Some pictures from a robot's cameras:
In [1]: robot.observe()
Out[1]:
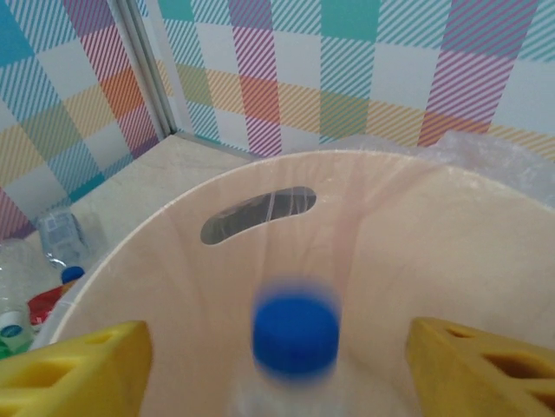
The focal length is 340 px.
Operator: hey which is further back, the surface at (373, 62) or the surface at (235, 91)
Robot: The surface at (235, 91).
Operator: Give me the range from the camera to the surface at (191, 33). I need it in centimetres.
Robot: About 65.8 cm.
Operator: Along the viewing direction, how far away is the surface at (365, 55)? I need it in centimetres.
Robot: About 50.3 cm.
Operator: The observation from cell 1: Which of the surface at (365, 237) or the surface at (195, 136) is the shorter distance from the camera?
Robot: The surface at (365, 237).
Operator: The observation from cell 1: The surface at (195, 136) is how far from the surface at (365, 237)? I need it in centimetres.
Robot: About 67.7 cm.
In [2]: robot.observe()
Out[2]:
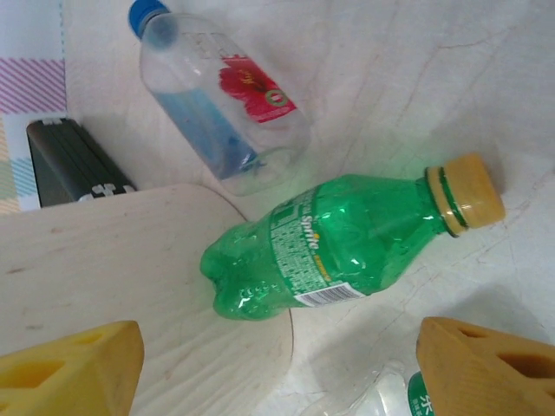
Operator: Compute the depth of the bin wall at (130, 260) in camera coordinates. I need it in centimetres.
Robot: About 20.8 cm.
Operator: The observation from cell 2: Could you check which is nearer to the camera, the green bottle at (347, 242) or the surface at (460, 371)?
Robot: The surface at (460, 371).
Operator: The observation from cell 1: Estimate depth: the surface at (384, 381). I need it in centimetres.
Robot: About 38.5 cm.
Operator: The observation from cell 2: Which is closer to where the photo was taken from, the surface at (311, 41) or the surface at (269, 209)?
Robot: The surface at (311, 41).
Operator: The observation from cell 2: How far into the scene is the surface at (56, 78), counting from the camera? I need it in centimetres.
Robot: About 52.3 cm.
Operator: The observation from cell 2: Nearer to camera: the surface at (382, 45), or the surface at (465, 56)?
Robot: The surface at (465, 56).
